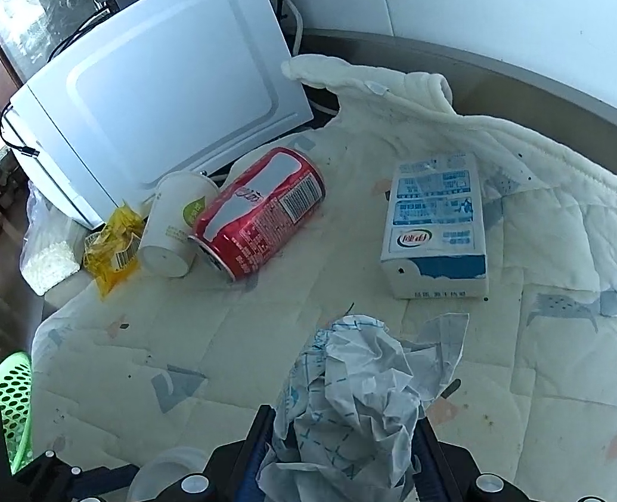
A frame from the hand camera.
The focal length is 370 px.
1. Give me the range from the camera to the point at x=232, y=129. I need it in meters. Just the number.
0.419
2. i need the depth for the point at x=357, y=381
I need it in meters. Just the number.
0.083
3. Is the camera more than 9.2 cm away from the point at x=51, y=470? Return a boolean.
true
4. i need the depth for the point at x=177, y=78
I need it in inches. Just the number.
14.0
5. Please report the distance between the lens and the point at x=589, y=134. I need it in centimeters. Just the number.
15.9
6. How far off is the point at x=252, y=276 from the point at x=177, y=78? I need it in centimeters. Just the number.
24.1
